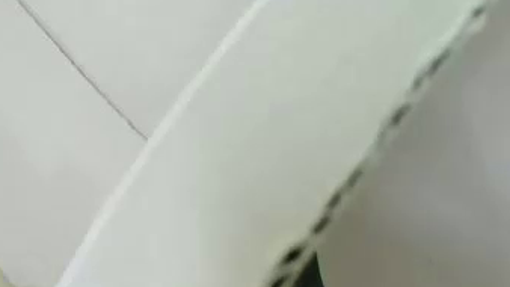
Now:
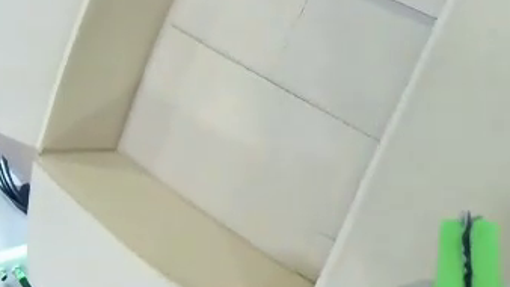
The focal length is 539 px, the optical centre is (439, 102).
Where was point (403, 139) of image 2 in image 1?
[169, 161]
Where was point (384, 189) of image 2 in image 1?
[124, 237]
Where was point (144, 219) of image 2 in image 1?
out of view
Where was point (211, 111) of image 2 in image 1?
out of view
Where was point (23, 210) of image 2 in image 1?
out of view
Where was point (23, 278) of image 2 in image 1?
out of view
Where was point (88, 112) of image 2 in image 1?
out of view
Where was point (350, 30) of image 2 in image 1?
out of view
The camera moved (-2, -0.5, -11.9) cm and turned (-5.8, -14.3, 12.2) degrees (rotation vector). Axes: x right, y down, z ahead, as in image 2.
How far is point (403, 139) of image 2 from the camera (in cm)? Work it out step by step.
Same point in image 1: (169, 161)
Lens distortion: too large to triangulate
Depth by eye ≈ 28.3 cm
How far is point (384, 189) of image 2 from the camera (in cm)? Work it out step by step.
Same point in image 1: (124, 237)
Lens distortion: too large to triangulate
Depth by eye ≈ 28.3 cm
